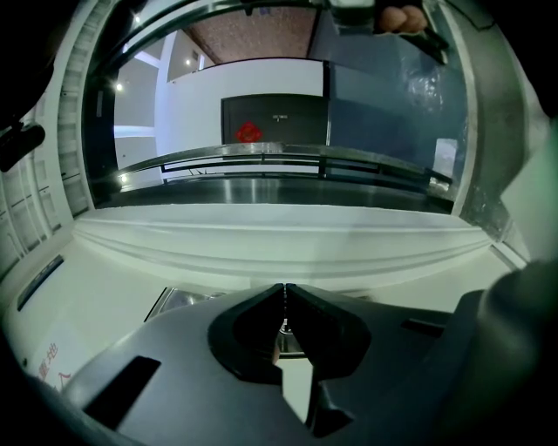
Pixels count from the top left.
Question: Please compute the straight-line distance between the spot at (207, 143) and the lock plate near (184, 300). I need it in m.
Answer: Around 3.63 metres.

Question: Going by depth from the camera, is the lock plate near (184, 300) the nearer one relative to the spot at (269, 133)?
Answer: Yes.

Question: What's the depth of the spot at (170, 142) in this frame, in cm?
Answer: 255 centimetres from the camera.

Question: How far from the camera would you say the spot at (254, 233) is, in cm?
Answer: Approximately 23 centimetres.

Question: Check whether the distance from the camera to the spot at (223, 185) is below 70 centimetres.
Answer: Yes.

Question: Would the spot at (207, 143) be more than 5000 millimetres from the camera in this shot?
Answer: No.

